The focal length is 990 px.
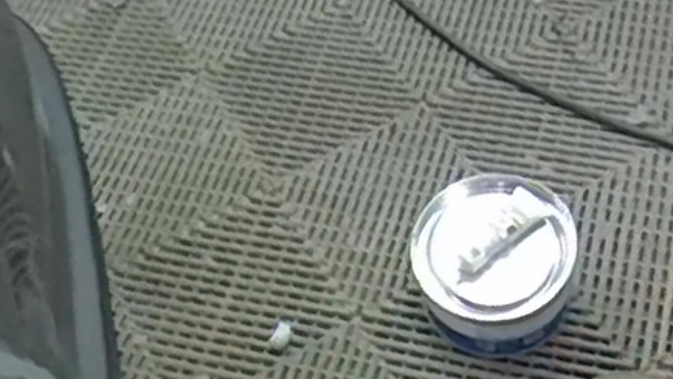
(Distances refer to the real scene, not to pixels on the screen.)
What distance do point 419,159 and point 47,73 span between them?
0.470 meters

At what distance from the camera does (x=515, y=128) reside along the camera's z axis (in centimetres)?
109.8

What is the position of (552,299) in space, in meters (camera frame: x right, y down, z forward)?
(0.197, 0.100, 0.898)

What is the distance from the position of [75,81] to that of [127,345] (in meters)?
0.345

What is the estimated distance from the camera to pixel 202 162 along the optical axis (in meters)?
1.148

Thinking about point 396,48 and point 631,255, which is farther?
point 396,48

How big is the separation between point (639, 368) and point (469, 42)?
17.13 inches

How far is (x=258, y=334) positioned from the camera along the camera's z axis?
1020 mm

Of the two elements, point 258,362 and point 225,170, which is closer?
point 258,362

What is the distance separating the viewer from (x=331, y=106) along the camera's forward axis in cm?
115.5

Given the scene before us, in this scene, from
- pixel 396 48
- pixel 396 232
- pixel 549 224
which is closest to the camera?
pixel 549 224

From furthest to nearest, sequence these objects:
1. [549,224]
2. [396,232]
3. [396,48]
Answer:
[396,48] > [396,232] > [549,224]

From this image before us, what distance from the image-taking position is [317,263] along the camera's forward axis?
3.461ft

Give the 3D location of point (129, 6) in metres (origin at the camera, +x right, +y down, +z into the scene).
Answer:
(-0.260, -0.230, 1.260)

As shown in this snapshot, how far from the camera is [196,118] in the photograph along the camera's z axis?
3.864 ft

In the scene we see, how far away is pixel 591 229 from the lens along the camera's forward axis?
39.71 inches

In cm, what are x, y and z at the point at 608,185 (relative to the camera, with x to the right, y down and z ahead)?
(28.6, -0.4, 103.2)

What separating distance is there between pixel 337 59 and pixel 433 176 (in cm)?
20.1

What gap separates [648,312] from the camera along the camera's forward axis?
95.8 cm

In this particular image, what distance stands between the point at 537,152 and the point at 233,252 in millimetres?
346

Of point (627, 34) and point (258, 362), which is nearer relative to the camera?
point (258, 362)

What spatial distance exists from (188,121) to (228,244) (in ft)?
0.584

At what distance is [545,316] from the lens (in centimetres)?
90.5
